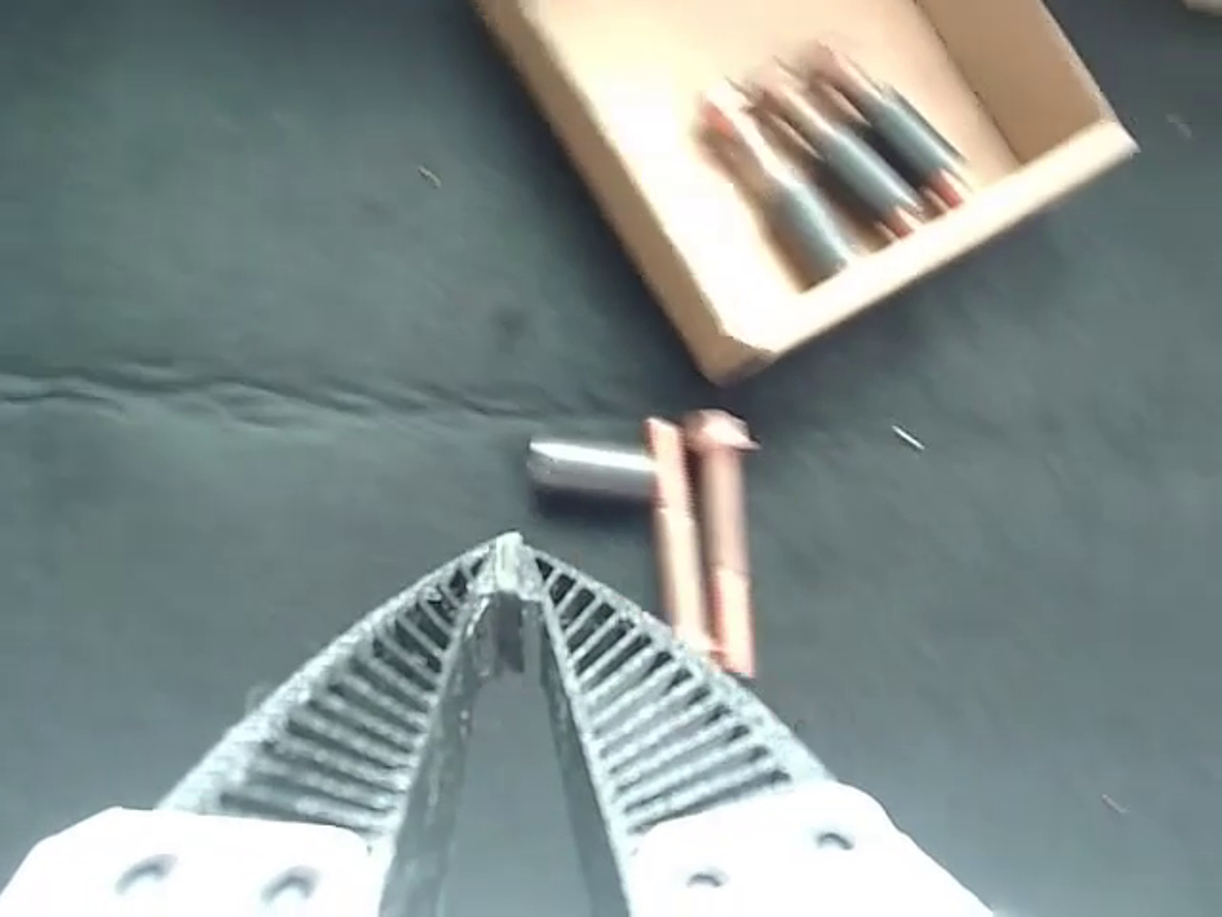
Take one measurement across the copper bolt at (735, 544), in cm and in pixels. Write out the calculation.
Real span ~ 7.9 cm
Opposite edges: (716, 411), (754, 674)
Apparent span = sqrt((754 - 716)**2 + (674 - 411)**2) = 266 px
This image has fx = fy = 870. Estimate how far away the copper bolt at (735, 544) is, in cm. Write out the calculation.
Depth = focal length * real span / apparent span = 870 * 7.9 / 266 = 25.8 cm
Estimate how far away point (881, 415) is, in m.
0.282
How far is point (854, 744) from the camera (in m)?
0.257
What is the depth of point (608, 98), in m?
0.284
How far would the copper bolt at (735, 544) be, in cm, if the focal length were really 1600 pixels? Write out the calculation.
Depth = focal length * real span / apparent span = 1600 * 7.9 / 266 = 47.5 cm
